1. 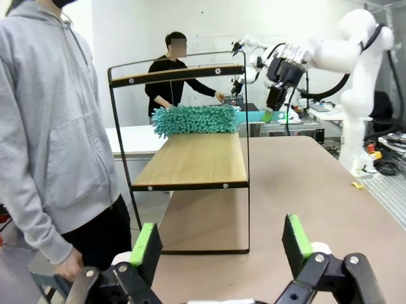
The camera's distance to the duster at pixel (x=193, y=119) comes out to 0.660 meters.
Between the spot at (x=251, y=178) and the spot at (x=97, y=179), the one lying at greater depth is the spot at (x=251, y=178).
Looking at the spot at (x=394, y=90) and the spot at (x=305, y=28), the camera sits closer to the spot at (x=394, y=90).
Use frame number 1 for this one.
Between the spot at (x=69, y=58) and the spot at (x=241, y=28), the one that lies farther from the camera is the spot at (x=241, y=28).
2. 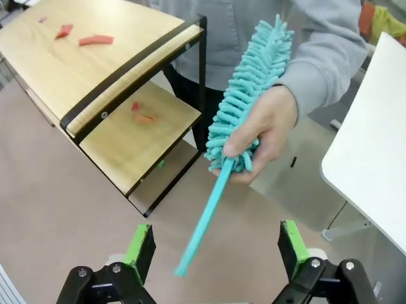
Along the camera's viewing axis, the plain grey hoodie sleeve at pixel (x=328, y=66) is 0.300 meters out.
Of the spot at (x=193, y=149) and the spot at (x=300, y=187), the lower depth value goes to the spot at (x=193, y=149).
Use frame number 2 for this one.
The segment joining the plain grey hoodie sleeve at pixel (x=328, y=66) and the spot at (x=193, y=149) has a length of 0.369 meters.
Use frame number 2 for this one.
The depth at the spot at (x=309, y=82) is 0.286 meters.
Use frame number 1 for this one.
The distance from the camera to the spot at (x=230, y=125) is 0.633 meters.
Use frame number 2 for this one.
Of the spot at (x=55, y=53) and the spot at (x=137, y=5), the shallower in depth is the spot at (x=55, y=53).
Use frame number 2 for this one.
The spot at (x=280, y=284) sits 0.440 meters from the camera.
